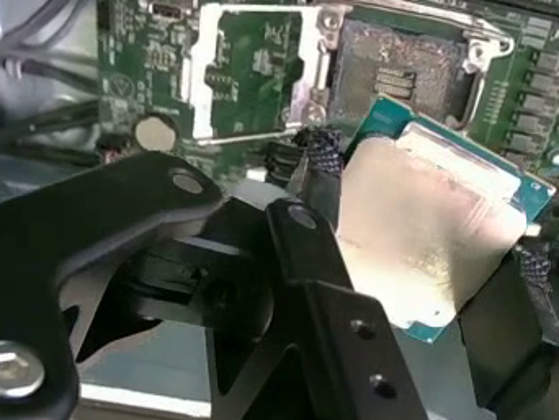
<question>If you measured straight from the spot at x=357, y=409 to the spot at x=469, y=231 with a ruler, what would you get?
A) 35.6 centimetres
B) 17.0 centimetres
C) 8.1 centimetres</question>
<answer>C)</answer>
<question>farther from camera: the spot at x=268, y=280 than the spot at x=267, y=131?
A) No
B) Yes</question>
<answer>A)</answer>
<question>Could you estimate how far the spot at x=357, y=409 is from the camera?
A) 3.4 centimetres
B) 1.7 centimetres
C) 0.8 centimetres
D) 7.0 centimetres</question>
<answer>D)</answer>
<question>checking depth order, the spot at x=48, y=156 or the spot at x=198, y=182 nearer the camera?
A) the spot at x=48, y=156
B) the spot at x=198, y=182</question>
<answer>B)</answer>
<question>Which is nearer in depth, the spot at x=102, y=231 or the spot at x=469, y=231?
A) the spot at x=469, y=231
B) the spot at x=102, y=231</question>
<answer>B)</answer>
